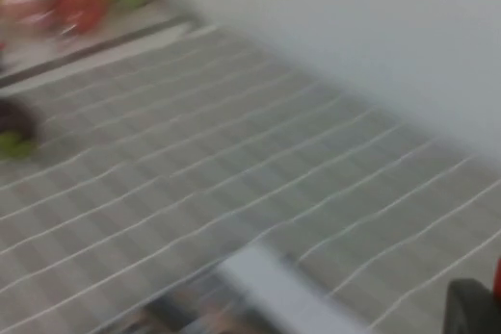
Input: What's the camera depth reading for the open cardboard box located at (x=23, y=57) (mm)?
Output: 878 mm
